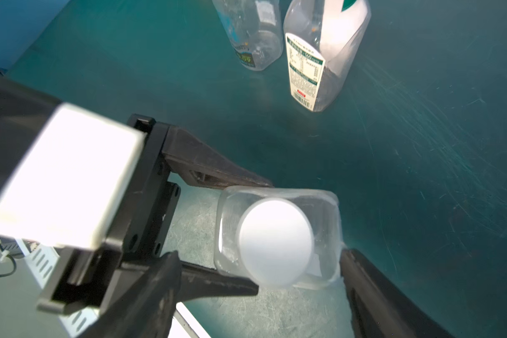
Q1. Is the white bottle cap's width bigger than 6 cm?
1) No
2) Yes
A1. 1)

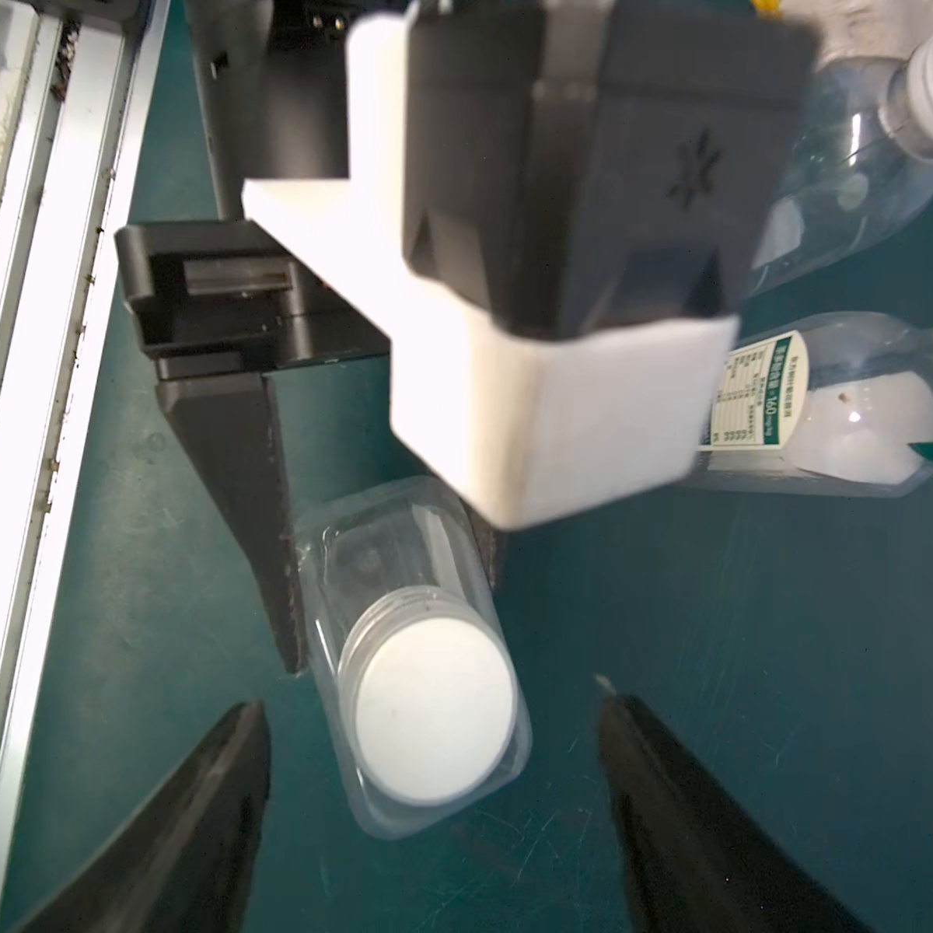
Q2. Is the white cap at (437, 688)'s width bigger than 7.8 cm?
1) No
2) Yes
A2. 1)

